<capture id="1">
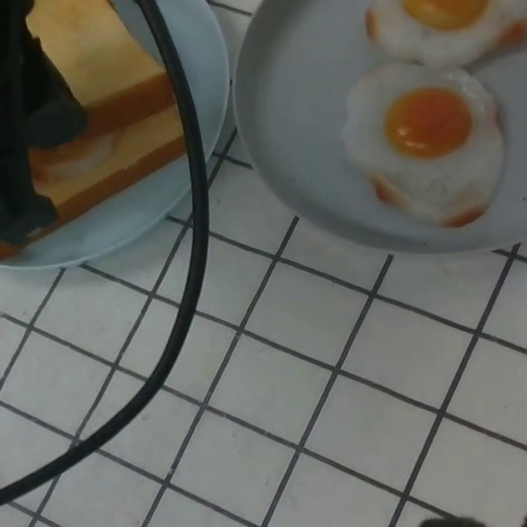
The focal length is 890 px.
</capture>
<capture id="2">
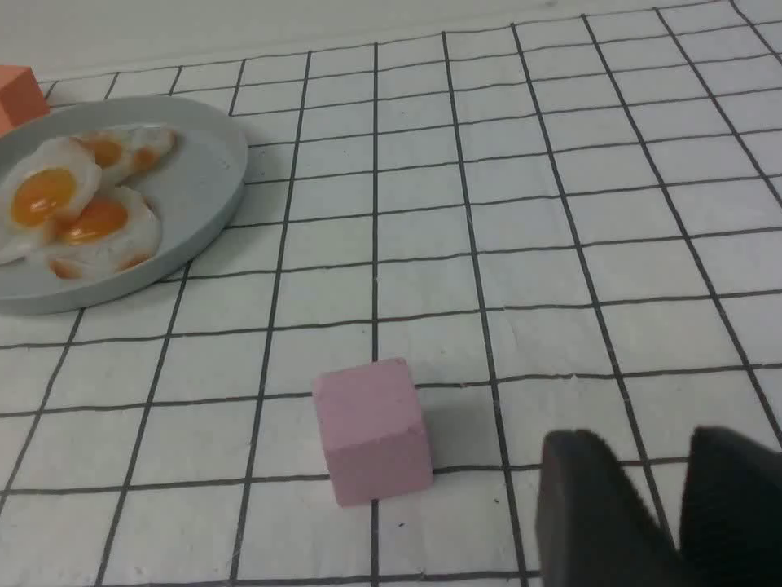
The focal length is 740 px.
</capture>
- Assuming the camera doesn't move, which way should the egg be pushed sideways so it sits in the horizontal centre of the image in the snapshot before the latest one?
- Left.
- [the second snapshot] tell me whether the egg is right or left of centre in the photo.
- Left.
